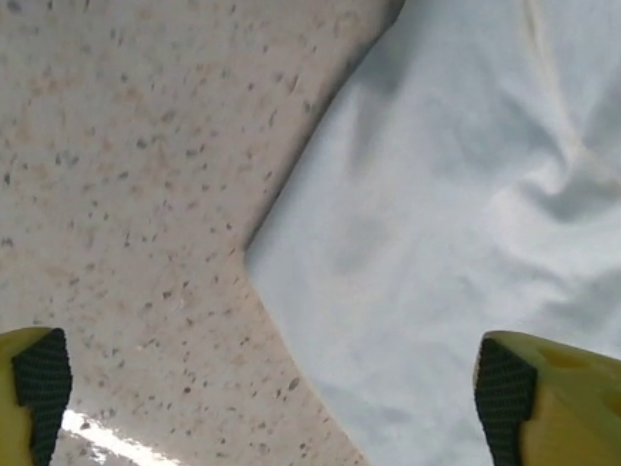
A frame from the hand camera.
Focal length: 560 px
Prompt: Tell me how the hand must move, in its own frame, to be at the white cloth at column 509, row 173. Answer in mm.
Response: 96mm to the right; 34mm down; 128mm forward.

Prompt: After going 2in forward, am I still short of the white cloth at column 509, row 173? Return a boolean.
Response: True

